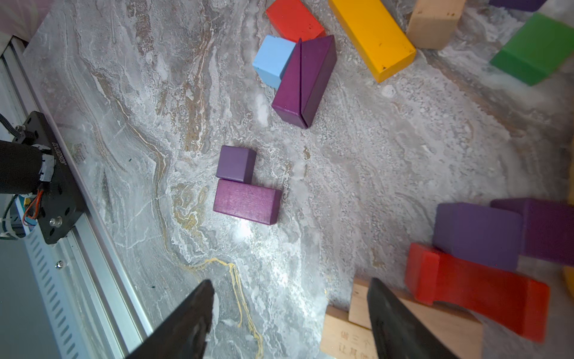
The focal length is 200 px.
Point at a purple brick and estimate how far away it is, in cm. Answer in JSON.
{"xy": [246, 201], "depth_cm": 17.8}
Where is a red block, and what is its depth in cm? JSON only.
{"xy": [501, 294], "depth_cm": 11.3}
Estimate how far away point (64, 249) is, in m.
0.26
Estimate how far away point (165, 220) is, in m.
0.22
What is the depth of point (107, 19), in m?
0.30
